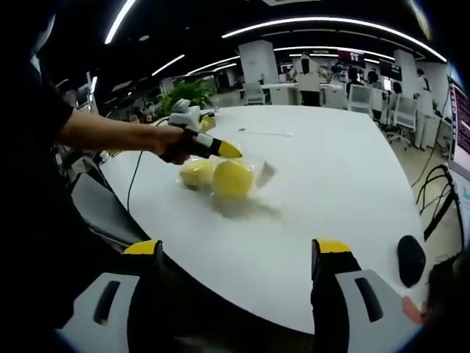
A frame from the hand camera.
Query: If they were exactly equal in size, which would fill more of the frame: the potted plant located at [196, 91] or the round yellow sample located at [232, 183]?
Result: The round yellow sample.
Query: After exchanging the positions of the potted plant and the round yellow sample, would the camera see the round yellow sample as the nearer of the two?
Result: No.
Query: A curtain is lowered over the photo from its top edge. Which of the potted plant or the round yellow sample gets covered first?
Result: The potted plant.
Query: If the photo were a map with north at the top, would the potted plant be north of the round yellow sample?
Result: Yes.
